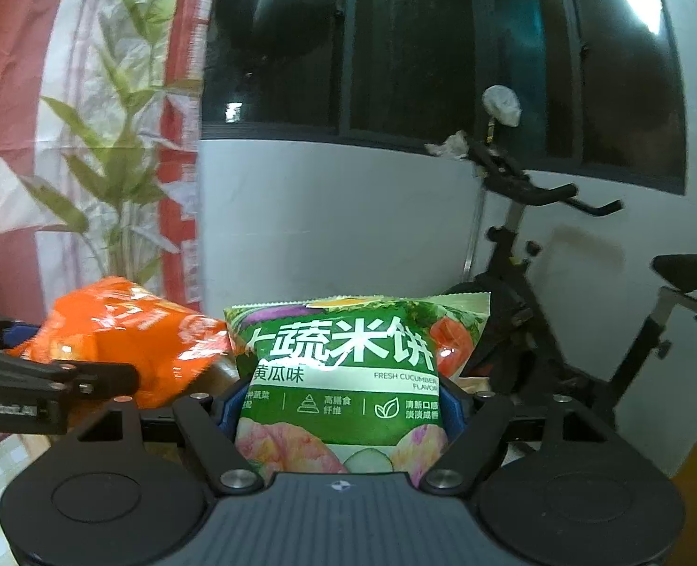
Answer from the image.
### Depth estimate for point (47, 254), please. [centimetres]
41.1 centimetres.

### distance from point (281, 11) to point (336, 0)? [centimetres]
24.7 centimetres.

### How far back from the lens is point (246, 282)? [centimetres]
108.1 centimetres.

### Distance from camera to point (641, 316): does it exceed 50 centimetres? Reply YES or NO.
YES.

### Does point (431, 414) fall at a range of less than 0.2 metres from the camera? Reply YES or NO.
YES.

